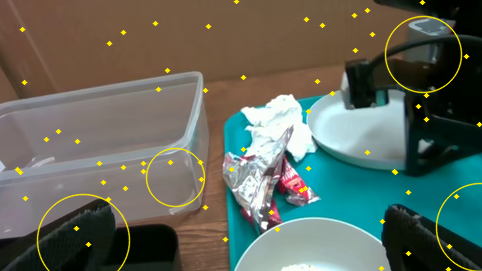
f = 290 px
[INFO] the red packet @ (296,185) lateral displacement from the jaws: 51 millimetres to the right
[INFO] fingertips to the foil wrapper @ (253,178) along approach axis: 157 millimetres
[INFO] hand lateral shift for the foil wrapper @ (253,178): 4 millimetres to the right
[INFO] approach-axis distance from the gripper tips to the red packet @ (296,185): 167 millimetres
